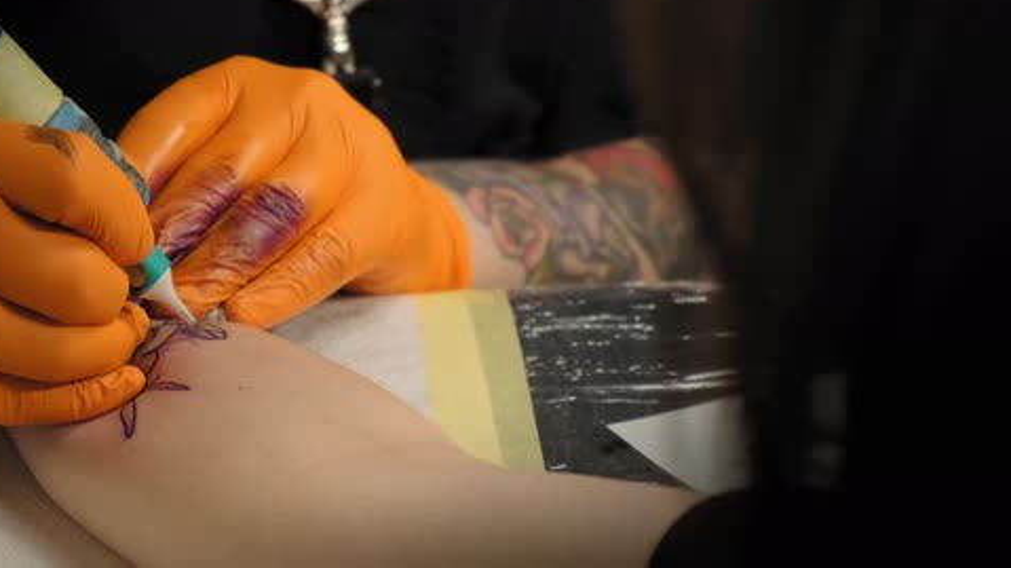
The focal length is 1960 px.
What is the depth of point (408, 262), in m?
0.801
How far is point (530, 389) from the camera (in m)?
0.729
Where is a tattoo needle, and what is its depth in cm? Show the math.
Position in the image: (159, 286)
Opposite edges: (142, 262), (191, 324)
Span in the image = sqrt((191 - 142)**2 + (324 - 262)**2) = 79 px
Actual span ~ 2.8 cm
Distance from the camera = focal length * actual span / span in the image = 1960 * 2.8 / 79 = 69.5 cm
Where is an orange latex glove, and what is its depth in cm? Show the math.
Position in the image: (288, 193)
Opposite edges: (127, 129), (469, 269)
Span in the image = sqrt((469 - 127)**2 + (269 - 129)**2) = 370 px
Actual span ~ 14.6 cm
Distance from the camera = focal length * actual span / span in the image = 1960 * 14.6 / 370 = 77.3 cm
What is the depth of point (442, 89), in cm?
93.4
